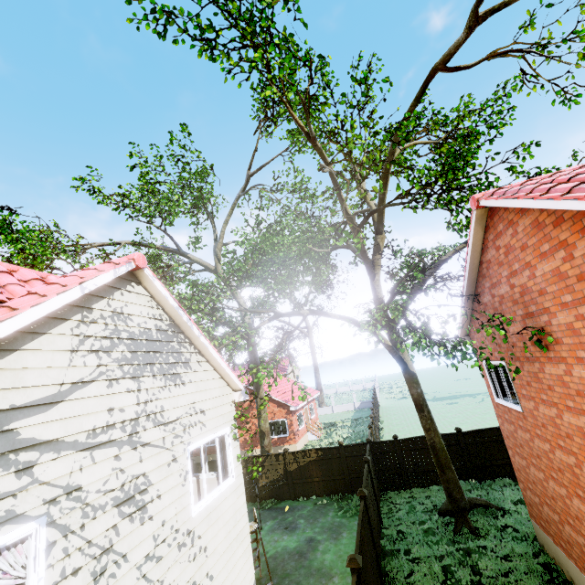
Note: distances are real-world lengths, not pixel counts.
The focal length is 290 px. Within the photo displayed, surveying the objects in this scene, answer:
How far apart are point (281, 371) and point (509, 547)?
46.9 m

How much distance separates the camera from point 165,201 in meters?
16.3

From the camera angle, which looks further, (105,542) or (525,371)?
(525,371)

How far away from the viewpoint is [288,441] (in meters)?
24.8

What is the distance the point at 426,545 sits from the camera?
10188mm

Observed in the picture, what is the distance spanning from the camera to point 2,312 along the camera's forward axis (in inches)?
148

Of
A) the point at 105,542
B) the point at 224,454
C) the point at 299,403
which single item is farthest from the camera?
the point at 299,403

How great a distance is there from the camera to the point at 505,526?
34.8ft

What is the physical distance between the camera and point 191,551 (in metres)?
6.04

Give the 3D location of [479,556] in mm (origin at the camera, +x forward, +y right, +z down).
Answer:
(9383, 5996, 8459)

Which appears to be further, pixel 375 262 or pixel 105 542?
pixel 375 262

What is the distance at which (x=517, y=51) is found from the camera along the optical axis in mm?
7469

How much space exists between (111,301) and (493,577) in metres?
12.6

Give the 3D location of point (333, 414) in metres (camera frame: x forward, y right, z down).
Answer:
(40.25, 5.60, 16.79)

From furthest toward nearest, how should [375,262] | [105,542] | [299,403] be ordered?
[299,403], [375,262], [105,542]

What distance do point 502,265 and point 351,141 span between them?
4.88m

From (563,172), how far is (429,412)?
9.44 m

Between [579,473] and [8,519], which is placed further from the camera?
[579,473]

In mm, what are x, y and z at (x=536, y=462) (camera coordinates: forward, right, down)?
(8156, 6793, 4754)

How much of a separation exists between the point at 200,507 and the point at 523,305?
8.72 m

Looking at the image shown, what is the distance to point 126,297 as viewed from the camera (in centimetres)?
597

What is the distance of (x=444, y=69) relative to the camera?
8.52 metres

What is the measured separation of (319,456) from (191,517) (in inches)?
444
